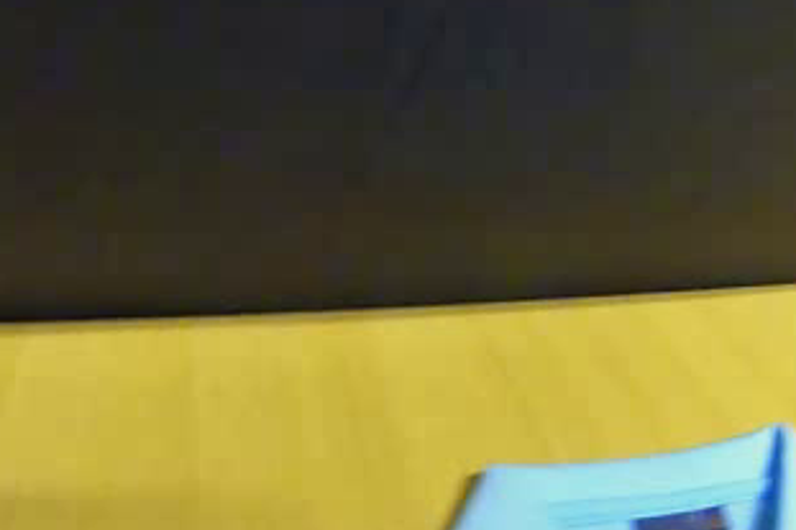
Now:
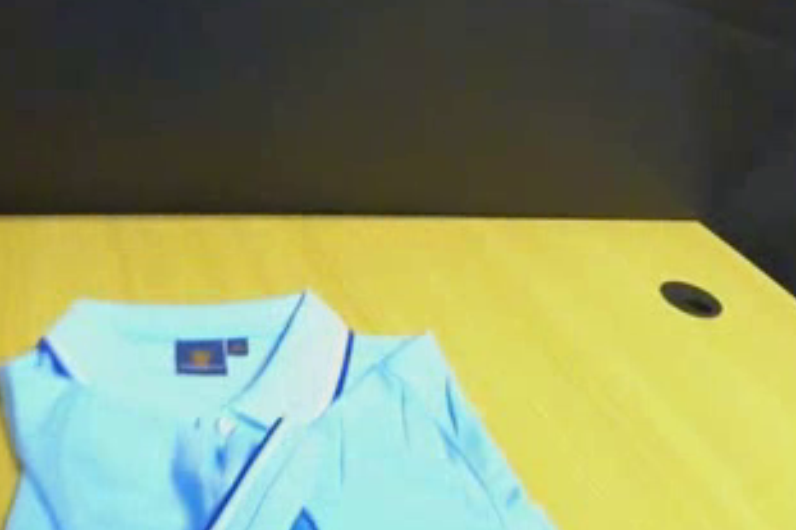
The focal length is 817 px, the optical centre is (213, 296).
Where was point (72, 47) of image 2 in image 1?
[492, 68]
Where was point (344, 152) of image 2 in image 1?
[793, 210]
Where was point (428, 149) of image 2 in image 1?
out of view
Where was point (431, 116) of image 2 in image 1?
out of view
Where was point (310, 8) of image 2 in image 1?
out of view
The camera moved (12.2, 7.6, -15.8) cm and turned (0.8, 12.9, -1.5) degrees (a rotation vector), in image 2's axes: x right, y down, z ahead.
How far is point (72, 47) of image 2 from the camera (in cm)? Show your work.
Same point in image 1: (492, 68)
Lens distortion: too large to triangulate
Depth by eye ~ 45.4 cm
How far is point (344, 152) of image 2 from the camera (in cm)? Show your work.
Same point in image 1: (793, 210)
Lens distortion: too large to triangulate
Depth by eye ~ 55.5 cm
